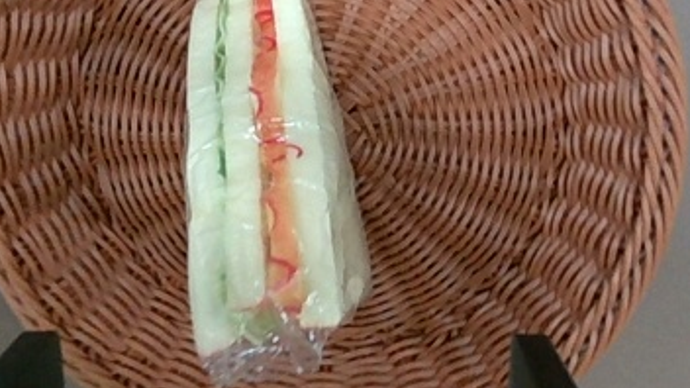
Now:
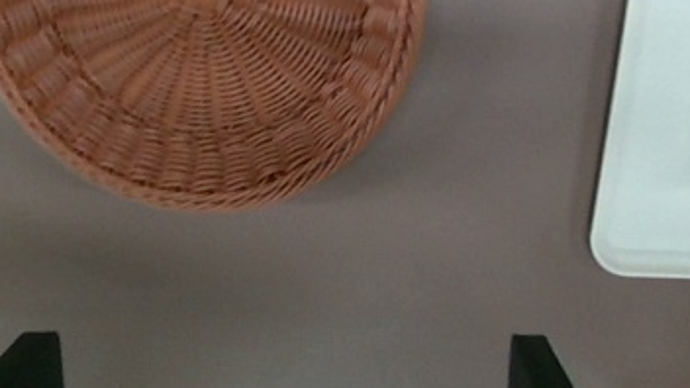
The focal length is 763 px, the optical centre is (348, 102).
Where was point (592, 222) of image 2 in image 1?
out of view
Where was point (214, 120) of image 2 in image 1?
hidden
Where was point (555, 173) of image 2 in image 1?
out of view
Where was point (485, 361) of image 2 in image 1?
out of view
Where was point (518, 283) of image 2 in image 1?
out of view
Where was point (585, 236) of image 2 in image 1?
out of view
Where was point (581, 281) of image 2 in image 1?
out of view
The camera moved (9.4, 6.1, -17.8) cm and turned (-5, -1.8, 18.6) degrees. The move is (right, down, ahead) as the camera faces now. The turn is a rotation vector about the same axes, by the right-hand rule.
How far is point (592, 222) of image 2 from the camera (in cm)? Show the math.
Match in image 1: out of view, so can't triangulate
Estimated depth: about 58.1 cm
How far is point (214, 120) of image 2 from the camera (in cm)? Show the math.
Match in image 1: hidden, so can't triangulate
Estimated depth: about 54.7 cm
